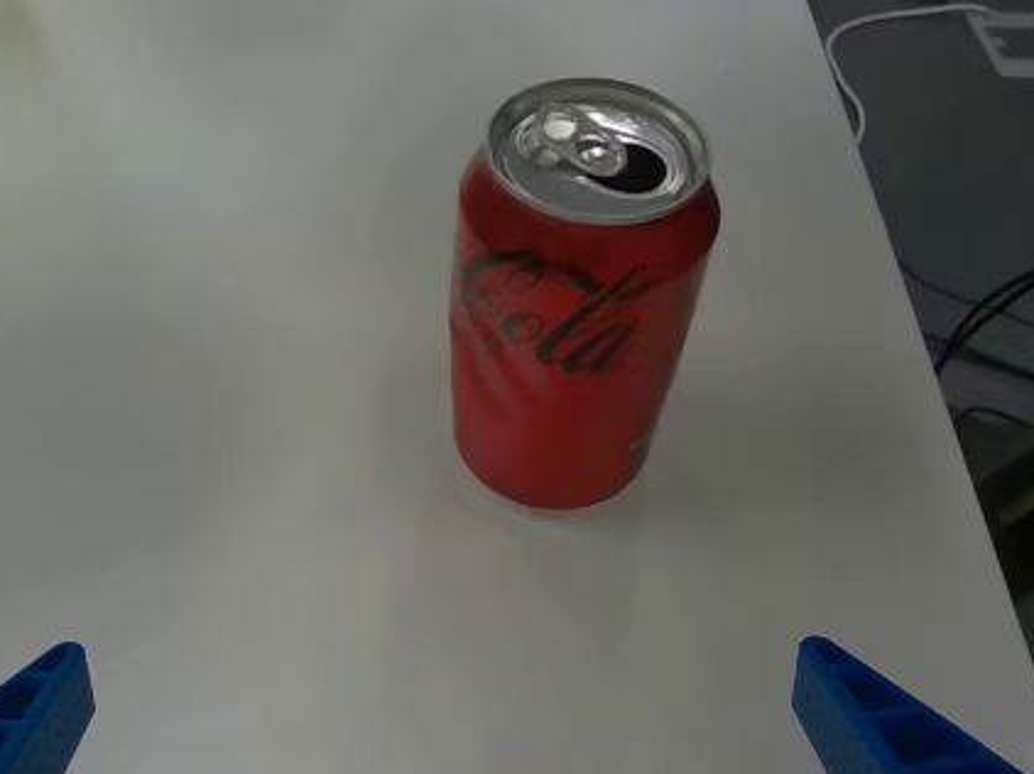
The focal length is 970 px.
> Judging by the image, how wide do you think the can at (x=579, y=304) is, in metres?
0.063 metres
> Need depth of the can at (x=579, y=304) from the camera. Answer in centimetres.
23.0 centimetres
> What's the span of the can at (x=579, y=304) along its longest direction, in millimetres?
130 millimetres
